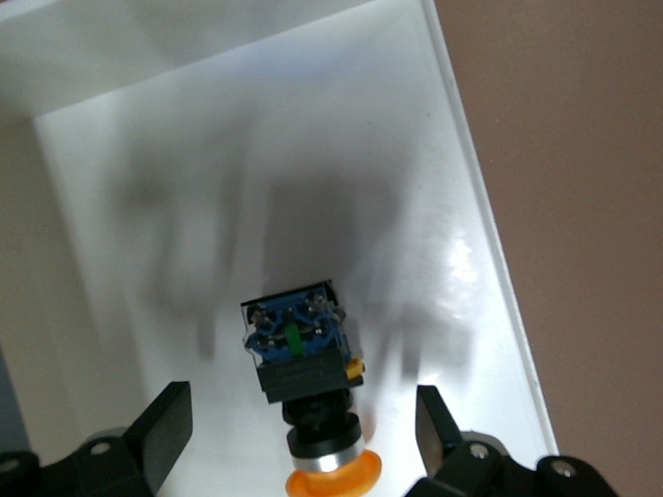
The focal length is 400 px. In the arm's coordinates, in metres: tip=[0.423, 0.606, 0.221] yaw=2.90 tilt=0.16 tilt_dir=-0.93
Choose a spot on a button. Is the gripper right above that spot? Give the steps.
Button: pixel (308, 400)
Going straight down, the gripper lands at: (307, 395)
Gap right in the picture ≈ 0.002 m
Gap up in the picture ≈ 0.001 m
Picture right, in the arm's axes = (cos(yaw), sin(yaw)) = (cos(2.90), sin(2.90)) = (-0.971, 0.239)
Picture up, in the arm's axes = (-sin(yaw), cos(yaw)) = (-0.239, -0.971)
Move = gap right × picture right + gap up × picture up = 0.002 × (-0.971, 0.239) + 0.001 × (-0.239, -0.971) = (-0.002, 0.000) m
Goal = tip + move = (0.423, 0.606) + (-0.002, 0.000) = (0.421, 0.606) m
Length of the move = √((-0.002)² + 0.000²) = 0.002 m
Lined up (within 0.02 m)? 0.002 < 0.02, so yes
